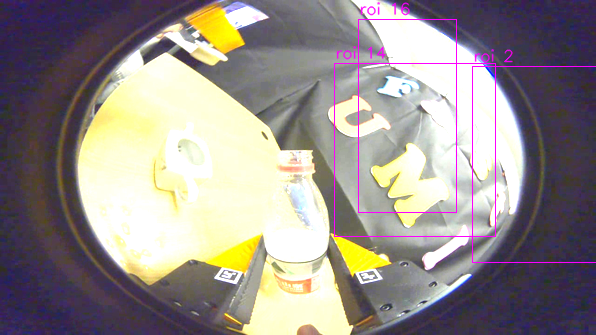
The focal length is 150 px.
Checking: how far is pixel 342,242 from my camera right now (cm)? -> 12.3 cm.
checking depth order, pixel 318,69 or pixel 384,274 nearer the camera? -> Pixel 384,274.
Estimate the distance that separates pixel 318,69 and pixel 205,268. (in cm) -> 111.4 cm.
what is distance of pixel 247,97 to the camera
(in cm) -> 83.2 cm.
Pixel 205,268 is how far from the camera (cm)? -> 6.8 cm.
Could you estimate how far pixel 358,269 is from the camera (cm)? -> 8.1 cm.
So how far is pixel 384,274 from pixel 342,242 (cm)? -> 6.1 cm.
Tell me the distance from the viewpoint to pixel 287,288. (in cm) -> 12.2 cm.
